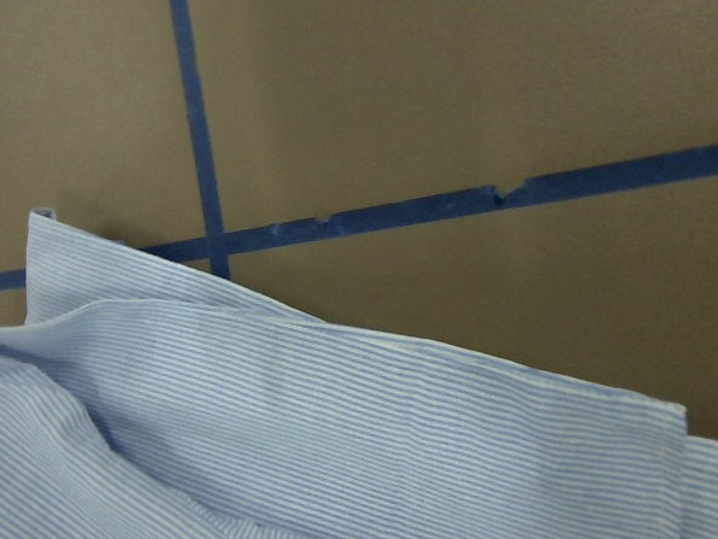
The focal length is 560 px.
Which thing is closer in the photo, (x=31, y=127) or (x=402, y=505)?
(x=402, y=505)

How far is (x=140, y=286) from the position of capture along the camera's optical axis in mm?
249

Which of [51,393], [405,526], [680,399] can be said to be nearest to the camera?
[680,399]

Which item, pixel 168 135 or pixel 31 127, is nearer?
pixel 168 135

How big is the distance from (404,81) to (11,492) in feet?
0.74

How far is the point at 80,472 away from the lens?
22.6cm

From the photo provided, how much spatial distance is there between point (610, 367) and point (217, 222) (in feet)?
0.55

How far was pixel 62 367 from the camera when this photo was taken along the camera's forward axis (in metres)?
0.26

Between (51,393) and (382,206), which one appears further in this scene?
(51,393)

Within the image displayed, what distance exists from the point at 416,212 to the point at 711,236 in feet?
0.32

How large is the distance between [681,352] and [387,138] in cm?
12.7

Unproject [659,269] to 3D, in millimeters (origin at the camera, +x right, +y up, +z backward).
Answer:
(99, 0, -182)

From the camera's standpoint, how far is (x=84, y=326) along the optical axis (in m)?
0.25

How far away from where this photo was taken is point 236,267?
245 mm

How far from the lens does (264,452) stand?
0.747 ft

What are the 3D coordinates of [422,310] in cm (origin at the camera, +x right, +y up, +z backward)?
(2.4, -1.6, -21.3)

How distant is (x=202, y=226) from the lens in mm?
250

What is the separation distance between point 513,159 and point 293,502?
155 mm

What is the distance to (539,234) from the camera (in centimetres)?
19.5

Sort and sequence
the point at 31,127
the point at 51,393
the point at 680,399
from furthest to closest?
1. the point at 31,127
2. the point at 51,393
3. the point at 680,399

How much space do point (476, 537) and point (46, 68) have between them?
0.949 ft

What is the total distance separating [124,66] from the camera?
261 millimetres

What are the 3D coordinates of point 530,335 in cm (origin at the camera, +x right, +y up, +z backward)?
(6.1, -2.4, -19.8)
